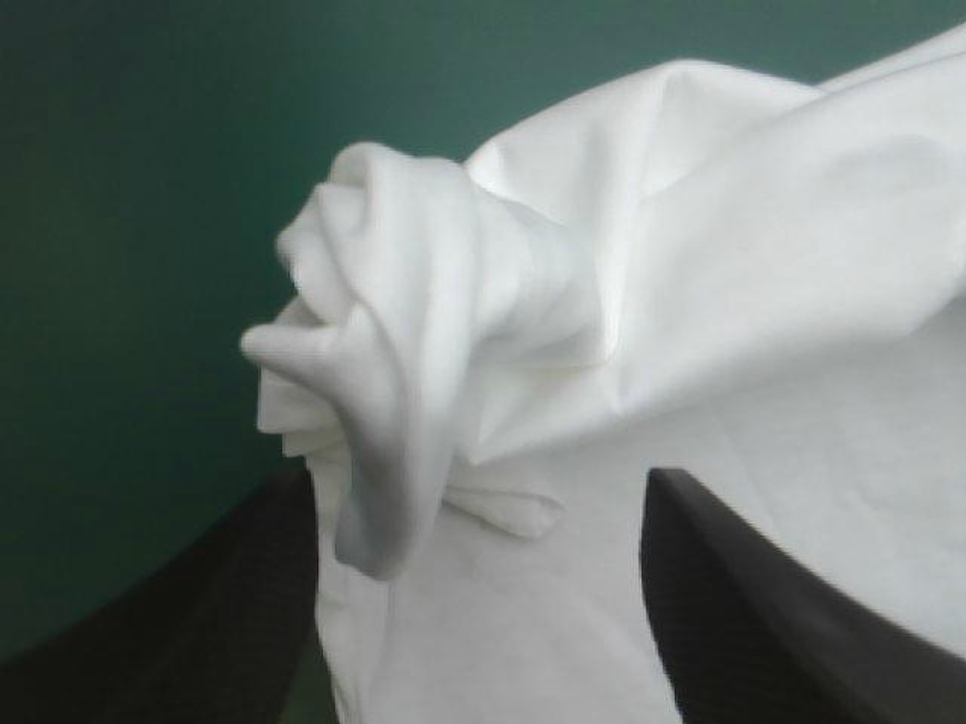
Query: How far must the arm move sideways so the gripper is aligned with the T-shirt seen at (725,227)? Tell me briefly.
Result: 6.6 cm right, roughly.
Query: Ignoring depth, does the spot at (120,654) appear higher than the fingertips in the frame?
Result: No.
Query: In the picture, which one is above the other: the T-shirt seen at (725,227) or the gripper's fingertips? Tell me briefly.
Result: The T-shirt seen at (725,227) appears above the gripper's fingertips in the picture.
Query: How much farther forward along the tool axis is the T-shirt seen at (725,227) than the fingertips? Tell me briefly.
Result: 9.7 cm or so.
